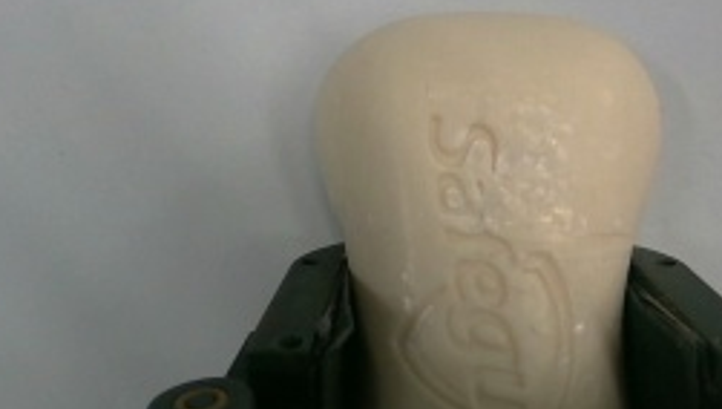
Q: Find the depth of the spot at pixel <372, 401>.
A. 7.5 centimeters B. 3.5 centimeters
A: A
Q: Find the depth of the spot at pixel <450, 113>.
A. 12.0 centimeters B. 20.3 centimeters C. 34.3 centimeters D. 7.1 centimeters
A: D
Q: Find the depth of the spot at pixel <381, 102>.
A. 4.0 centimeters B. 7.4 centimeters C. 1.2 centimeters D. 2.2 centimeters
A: B
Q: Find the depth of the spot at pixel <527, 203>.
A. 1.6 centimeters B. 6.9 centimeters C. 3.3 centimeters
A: B
